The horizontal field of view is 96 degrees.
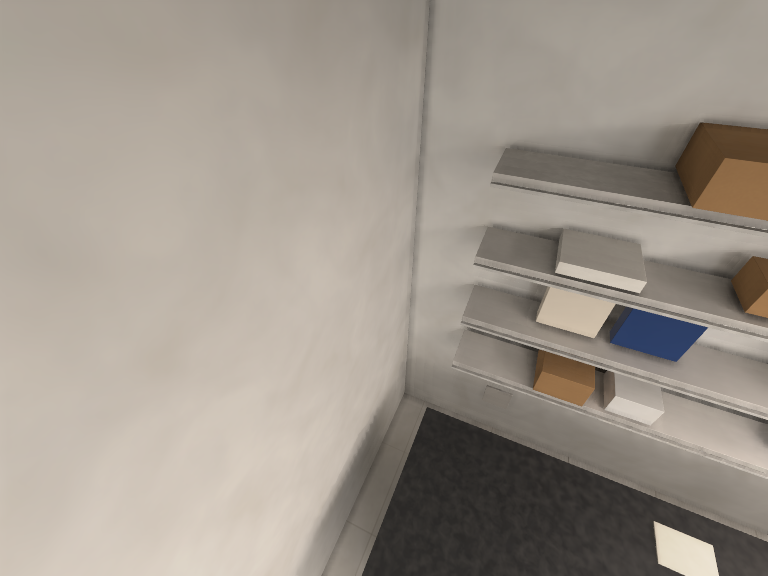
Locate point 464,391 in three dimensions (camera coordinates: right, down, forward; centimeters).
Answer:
(64.7, 83.1, 279.9)

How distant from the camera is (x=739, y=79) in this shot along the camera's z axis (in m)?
1.128

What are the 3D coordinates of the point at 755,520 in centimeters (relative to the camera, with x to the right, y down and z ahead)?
(249.5, 156.1, 234.1)

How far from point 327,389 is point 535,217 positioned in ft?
4.120

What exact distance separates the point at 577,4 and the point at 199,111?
4.284ft

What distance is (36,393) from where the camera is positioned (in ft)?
1.587

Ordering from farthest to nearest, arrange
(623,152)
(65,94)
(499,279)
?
(499,279)
(623,152)
(65,94)

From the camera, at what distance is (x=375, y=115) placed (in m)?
1.184

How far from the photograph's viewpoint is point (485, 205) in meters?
1.753

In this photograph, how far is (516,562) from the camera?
158.0 cm

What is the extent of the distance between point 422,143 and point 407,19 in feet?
1.788

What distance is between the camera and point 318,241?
106.6cm

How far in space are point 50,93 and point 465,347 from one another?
2.113m

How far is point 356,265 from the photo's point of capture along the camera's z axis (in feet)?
4.542

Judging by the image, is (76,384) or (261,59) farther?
(261,59)

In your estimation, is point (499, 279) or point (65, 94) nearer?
point (65, 94)

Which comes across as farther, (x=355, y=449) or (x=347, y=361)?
(x=355, y=449)

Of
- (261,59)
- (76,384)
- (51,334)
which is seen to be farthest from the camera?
(261,59)

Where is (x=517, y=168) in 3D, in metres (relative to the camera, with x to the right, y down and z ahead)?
(0.523, -0.468, 1.365)

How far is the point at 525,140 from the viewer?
149.6 centimetres

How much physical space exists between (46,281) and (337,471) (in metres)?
1.795

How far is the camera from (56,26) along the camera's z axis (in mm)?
401

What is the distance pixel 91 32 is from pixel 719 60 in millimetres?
1650
